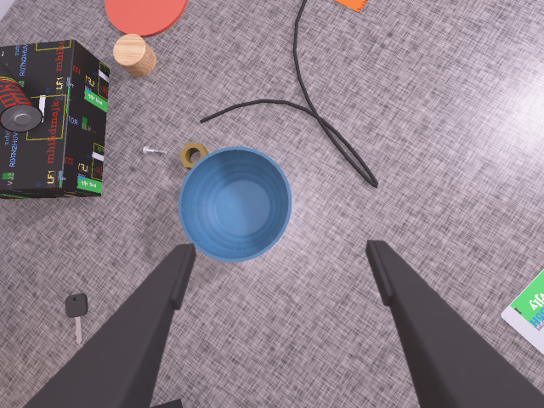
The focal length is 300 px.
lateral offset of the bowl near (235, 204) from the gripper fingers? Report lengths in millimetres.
left 43 mm

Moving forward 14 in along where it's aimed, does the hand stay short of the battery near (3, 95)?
no

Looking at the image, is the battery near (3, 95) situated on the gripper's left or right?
left

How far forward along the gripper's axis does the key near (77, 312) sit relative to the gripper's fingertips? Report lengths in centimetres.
about 10.0 cm

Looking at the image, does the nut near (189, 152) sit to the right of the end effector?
no

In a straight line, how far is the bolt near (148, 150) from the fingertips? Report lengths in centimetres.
about 25.6 cm

